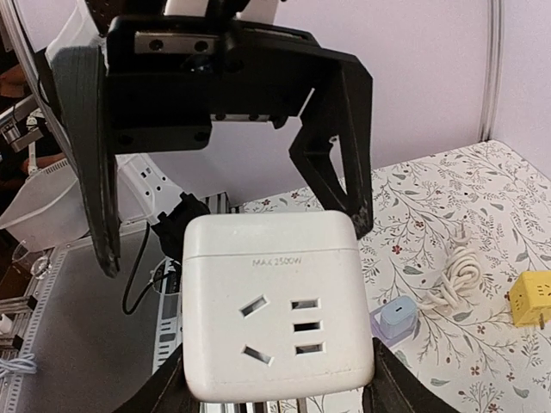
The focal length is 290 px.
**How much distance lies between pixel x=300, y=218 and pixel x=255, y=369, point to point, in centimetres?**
It's about 4.6 centimetres.

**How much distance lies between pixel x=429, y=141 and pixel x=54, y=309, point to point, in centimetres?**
It's about 98.9 centimetres.

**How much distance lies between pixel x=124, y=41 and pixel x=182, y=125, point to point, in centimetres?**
It's about 5.1 centimetres.

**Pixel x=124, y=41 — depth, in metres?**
Pixel x=124, y=41 sits about 0.096 metres away.

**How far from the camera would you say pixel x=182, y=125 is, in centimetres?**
The camera is 13.6 centimetres from pixel x=182, y=125.

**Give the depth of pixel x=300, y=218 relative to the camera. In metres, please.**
I'd say 0.090 metres.

